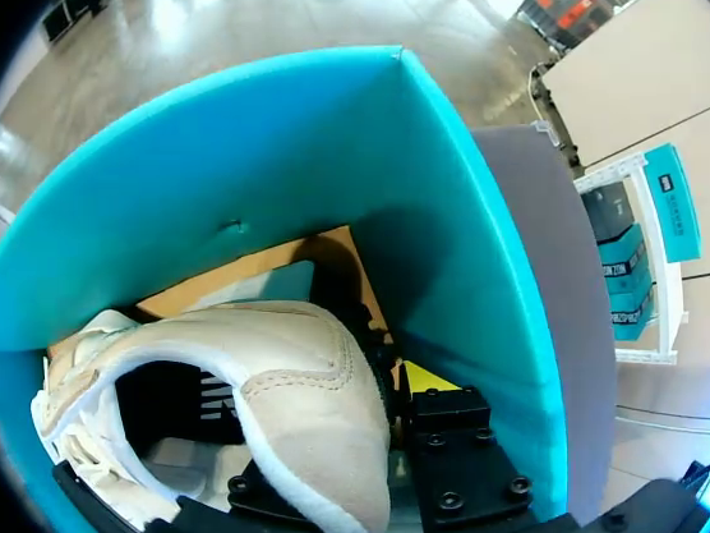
1. Tell me the distance from the viewpoint to pixel <203, 205>.
A) 18cm B) 10cm
B)
2. Estimate the distance from the camera to pixel <331, 86>.
A) 7cm B) 12cm
A)
3. Give me the depth of pixel <470, 359>.
A) 9cm B) 32cm C) 17cm D) 61cm
A)
4. Quick sanity check: pixel <372, 147> more than 20cm out from the camera?
A) Yes B) No
B)
5. In this picture, how far from the camera is pixel <219, 184>?
A) 9cm B) 3cm C) 5cm
A)
